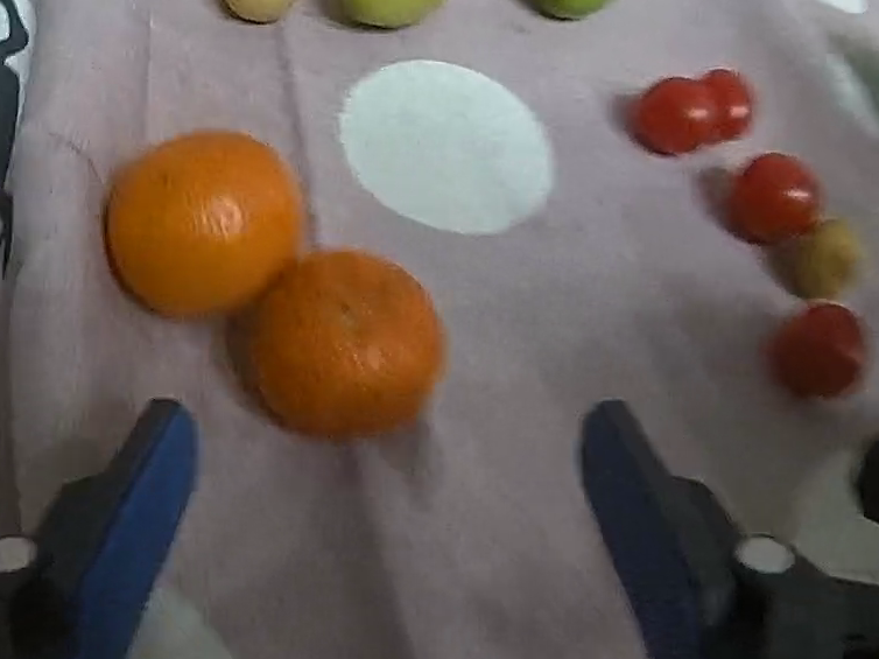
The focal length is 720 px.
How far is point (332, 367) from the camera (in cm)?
14.4
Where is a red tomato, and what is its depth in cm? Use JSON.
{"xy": [815, 355], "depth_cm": 18.2}
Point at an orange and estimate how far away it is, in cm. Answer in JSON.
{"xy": [206, 212], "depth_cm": 14.9}
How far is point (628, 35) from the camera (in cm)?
27.6
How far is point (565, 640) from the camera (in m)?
0.126
